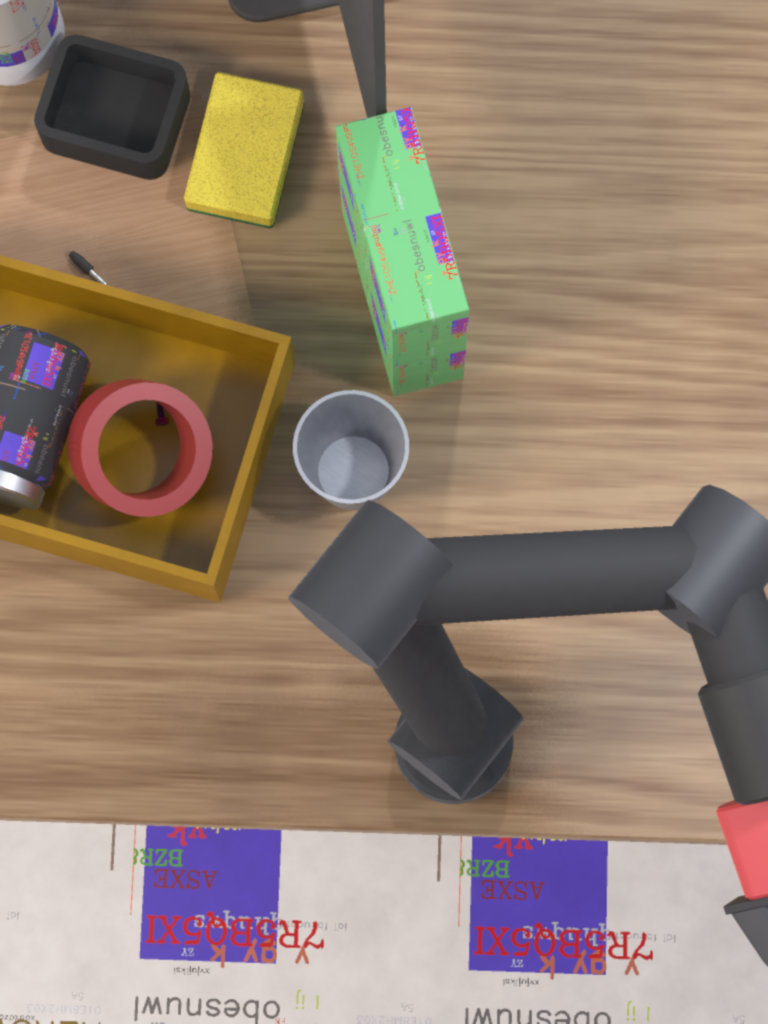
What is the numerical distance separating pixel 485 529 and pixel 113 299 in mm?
337

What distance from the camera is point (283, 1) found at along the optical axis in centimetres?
205.9

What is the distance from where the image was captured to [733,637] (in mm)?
1555

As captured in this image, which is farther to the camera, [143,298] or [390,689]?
[143,298]

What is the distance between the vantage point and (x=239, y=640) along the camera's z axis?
196.4 centimetres

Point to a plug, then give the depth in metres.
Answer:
[85, 266], 2.016 metres

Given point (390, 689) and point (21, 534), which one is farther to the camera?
point (21, 534)

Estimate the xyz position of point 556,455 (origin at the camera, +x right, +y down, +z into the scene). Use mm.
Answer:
(135, -44, 1991)

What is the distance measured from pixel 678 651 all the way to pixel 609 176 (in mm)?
386

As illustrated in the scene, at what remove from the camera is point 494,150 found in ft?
6.700

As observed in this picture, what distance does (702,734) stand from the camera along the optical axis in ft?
6.383

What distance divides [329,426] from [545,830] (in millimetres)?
350

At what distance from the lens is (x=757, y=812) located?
157.7cm

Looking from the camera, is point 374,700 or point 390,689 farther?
point 374,700

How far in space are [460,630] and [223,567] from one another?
191 millimetres

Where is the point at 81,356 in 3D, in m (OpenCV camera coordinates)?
(-0.231, -0.119, 1.946)

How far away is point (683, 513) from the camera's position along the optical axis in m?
1.584

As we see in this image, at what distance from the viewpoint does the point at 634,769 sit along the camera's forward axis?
1941 millimetres
